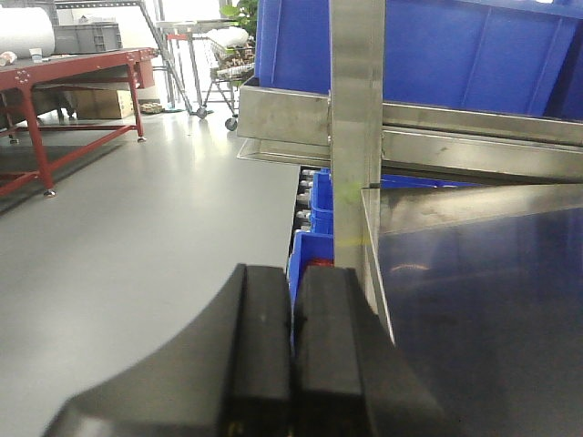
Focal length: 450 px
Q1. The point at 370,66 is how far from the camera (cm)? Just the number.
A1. 53.3

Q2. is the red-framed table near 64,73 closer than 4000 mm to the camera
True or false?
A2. true

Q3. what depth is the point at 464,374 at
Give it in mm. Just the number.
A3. 283

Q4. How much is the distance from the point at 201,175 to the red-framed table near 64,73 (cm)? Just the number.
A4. 96.7

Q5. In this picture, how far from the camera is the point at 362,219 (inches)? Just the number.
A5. 23.1

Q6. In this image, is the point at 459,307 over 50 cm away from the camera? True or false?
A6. false

